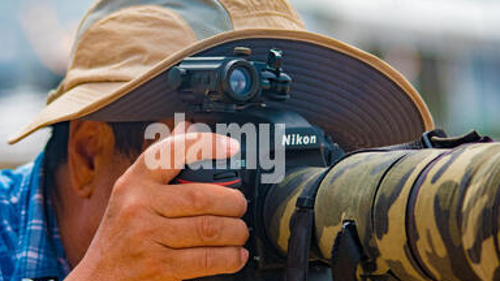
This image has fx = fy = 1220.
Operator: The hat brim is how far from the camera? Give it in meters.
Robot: Approximately 1.21 m
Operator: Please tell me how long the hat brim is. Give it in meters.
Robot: Approximately 0.40 m
